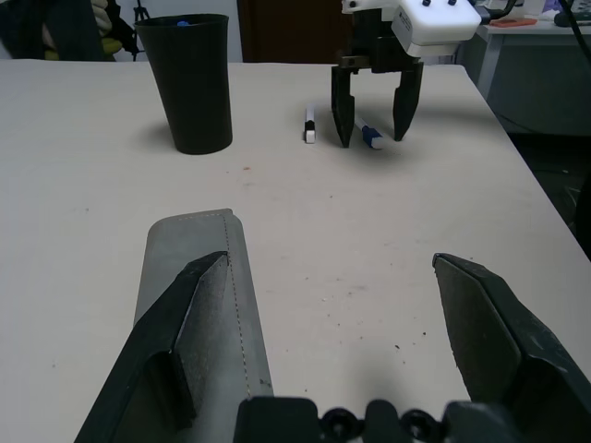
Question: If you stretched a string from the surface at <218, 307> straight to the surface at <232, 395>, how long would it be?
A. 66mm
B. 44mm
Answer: B. 44mm

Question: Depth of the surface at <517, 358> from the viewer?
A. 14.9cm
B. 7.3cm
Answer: B. 7.3cm

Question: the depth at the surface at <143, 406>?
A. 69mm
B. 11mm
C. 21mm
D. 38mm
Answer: A. 69mm

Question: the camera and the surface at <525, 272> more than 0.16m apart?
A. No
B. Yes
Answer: B. Yes

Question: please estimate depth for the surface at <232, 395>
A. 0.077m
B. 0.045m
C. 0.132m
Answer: C. 0.132m

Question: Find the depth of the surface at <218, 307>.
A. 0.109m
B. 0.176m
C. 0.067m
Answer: A. 0.109m

